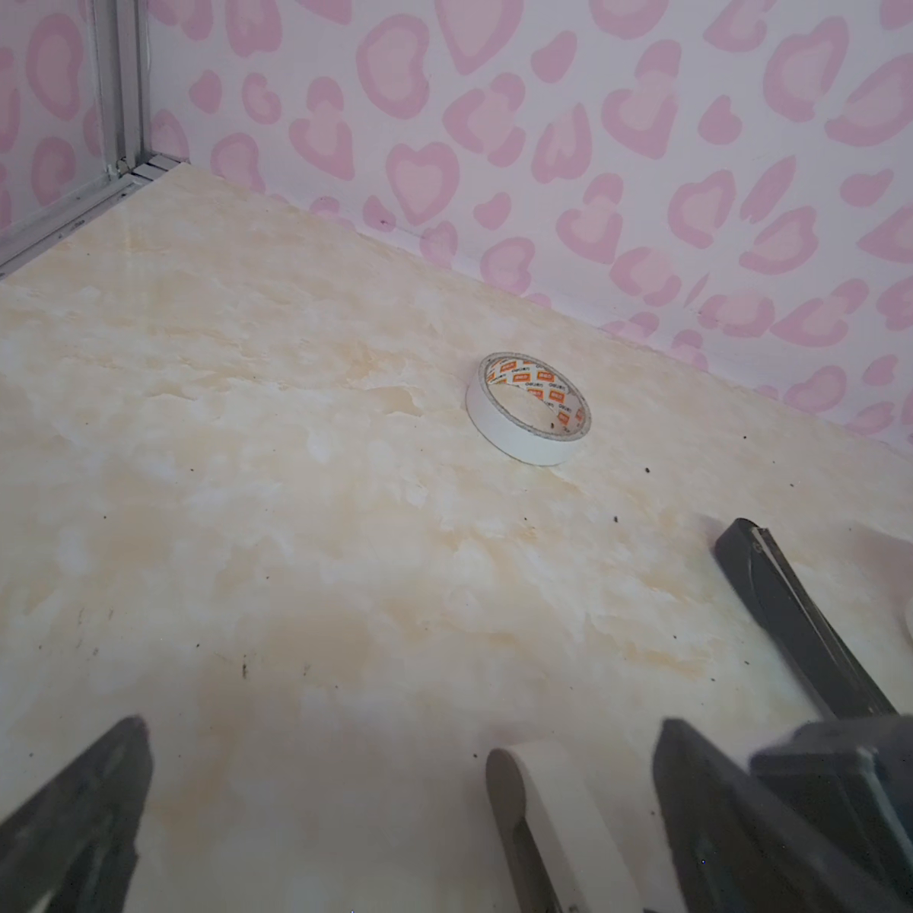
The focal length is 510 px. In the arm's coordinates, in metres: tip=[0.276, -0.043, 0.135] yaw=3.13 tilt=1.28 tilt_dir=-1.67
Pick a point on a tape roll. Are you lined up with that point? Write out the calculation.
Tape roll: at (535, 445)
Where the gripper would land if it went straight down: (281, 877)
Gap right in the picture: about 0.135 m
Gap up in the picture: about 0.225 m
Picture right, in the arm's axes = (cos(yaw), sin(yaw)) = (cos(3.13), sin(3.13)) = (-1.000, 0.012)
Picture up, in the arm's axes = (-sin(yaw), cos(yaw)) = (-0.012, -1.000)
Move = gap right * picture right + gap up * picture up = 0.135 * (-1.000, 0.012) + 0.225 * (-0.012, -1.000) = (-0.138, -0.223) m
Goal = tip + move = (0.276, -0.043) + (-0.138, -0.223) = (0.138, -0.266) m
Length of the move = sqrt((-0.138)^2 + (-0.223)^2) = 0.262 m
Lined up (within 0.02 m)? 0.262 >= 0.02, so no
